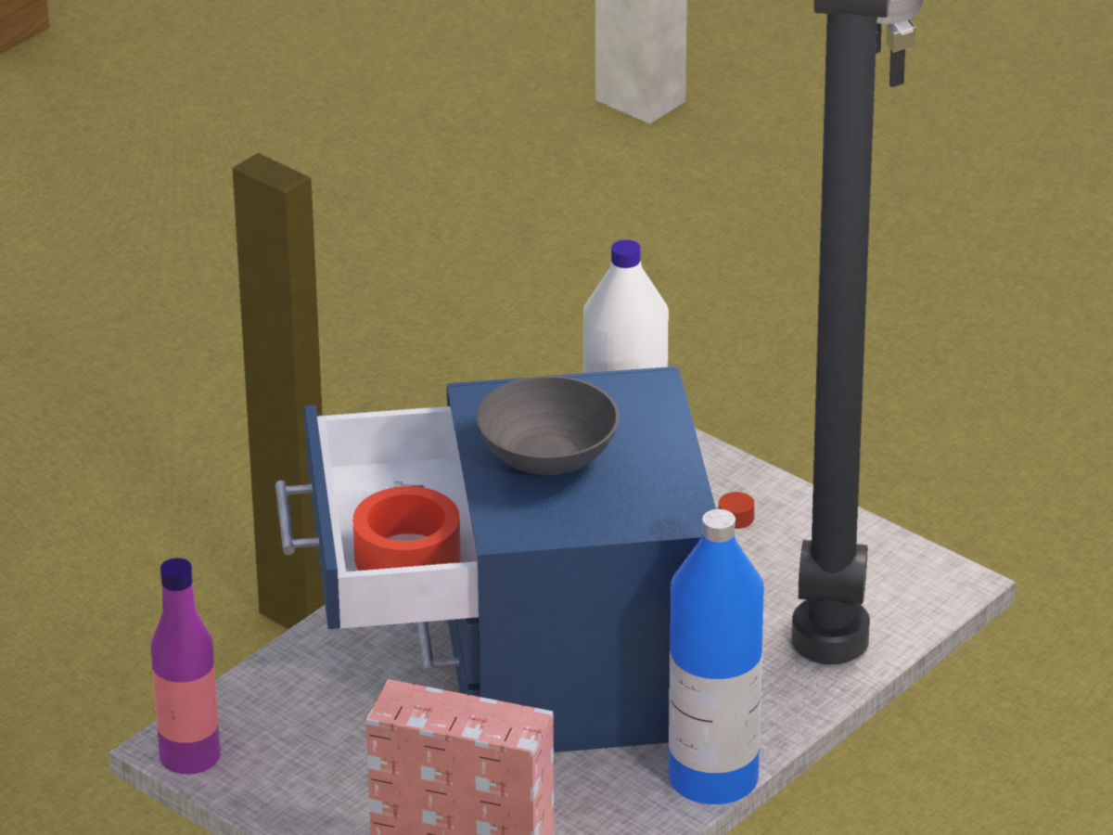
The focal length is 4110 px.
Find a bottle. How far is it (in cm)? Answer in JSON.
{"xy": [184, 677], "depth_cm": 394.3}
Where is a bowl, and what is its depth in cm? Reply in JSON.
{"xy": [547, 423], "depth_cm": 404.6}
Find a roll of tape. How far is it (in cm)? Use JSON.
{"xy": [403, 519], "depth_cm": 403.4}
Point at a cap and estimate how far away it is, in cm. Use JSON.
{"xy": [738, 507], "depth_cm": 432.9}
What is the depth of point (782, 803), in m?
5.290
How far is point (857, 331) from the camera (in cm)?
390.4
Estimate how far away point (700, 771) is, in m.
3.950
